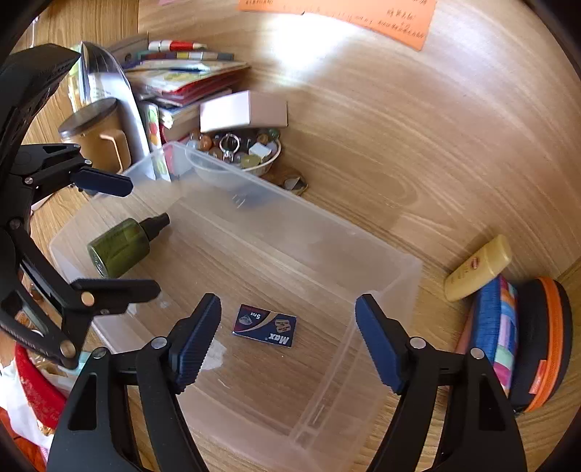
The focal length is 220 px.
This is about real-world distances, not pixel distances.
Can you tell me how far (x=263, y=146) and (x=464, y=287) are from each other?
280mm

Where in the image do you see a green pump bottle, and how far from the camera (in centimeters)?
[121,245], 15.7 centimeters

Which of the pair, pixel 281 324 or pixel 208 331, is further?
pixel 281 324

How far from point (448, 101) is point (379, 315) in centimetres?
19.9

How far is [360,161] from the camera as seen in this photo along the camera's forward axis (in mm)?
232

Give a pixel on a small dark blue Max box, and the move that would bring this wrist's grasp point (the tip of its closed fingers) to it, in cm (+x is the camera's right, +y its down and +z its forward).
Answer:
[264,326], offset (-1.9, 3.1, 4.2)

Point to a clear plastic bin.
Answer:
(399, 269)

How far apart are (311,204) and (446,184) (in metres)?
0.157

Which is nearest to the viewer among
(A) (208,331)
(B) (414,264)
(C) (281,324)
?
(A) (208,331)

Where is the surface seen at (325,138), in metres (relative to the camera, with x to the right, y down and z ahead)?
(0.045, -0.119, 0.236)

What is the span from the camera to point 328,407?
14.8cm

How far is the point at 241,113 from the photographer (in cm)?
18.5

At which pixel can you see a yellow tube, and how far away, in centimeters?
(479, 267), 17.6 centimeters

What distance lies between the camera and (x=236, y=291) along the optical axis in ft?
0.651

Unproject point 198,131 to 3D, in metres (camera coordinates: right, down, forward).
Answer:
(-0.105, -0.132, 0.230)

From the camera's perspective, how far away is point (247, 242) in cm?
22.8

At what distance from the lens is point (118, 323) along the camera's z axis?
15.6cm

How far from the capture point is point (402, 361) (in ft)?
0.210

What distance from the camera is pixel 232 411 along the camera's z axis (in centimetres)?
13.7

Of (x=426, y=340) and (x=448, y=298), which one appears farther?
(x=448, y=298)

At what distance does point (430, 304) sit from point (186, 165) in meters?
0.320
